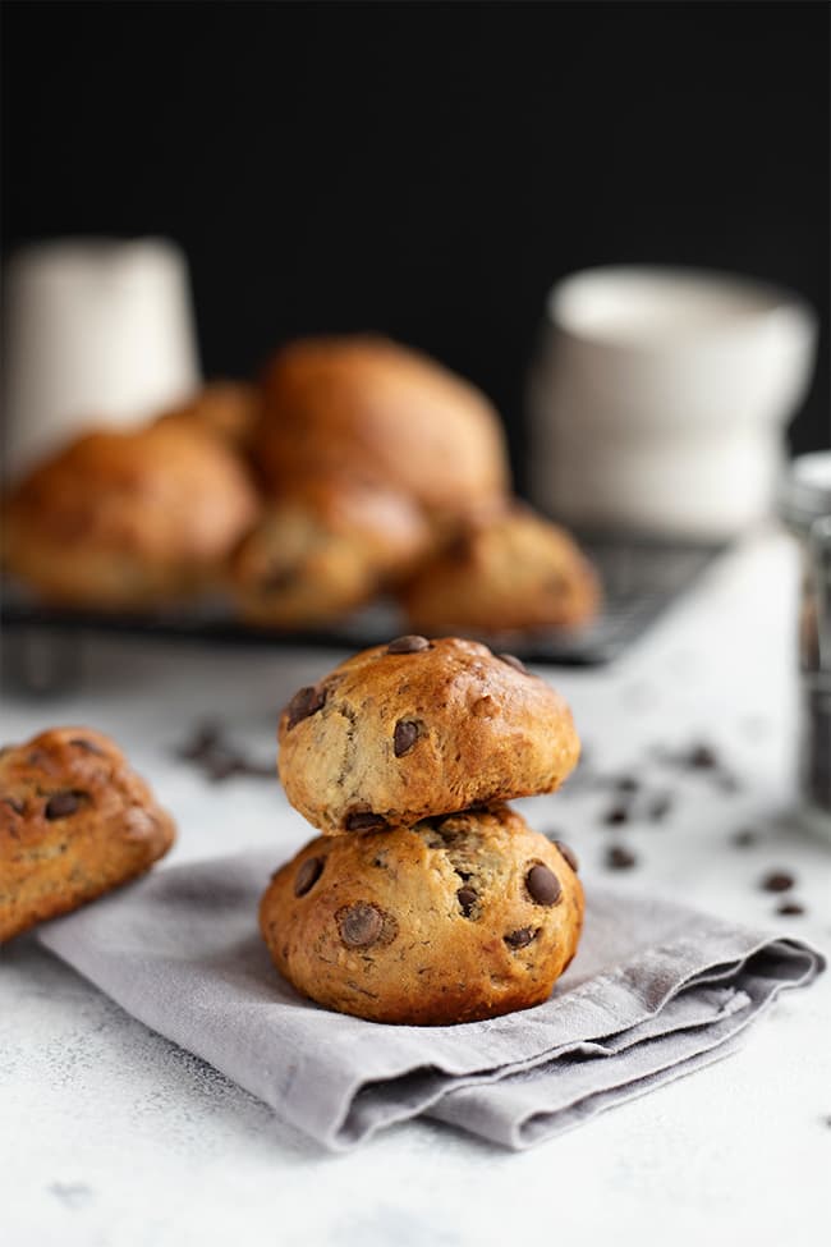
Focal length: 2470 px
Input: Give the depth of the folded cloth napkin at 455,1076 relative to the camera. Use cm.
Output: Close to 49.1 centimeters.
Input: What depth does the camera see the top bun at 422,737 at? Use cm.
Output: Looks like 51.0 centimeters.
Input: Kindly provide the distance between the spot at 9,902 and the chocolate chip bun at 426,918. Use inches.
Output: Somewhere around 4.1 inches.
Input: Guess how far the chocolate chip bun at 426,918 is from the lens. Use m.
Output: Maybe 0.509 meters.
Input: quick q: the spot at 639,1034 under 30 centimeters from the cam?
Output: No
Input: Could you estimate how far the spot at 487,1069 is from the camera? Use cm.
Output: Its depth is about 49.5 centimeters.
